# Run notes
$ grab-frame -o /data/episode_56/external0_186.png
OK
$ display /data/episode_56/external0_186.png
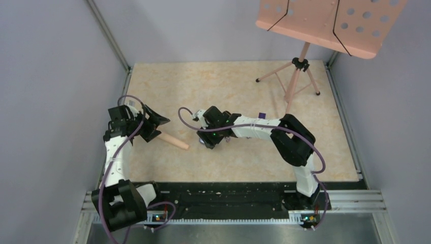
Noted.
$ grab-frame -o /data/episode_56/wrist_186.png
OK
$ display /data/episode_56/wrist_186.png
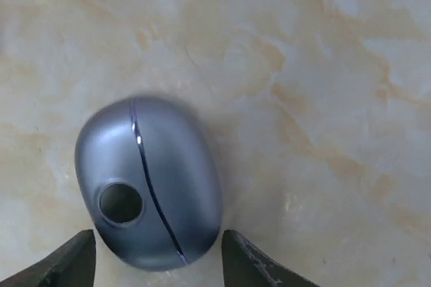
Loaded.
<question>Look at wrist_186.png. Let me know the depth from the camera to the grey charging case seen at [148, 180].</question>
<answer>12.1 centimetres</answer>
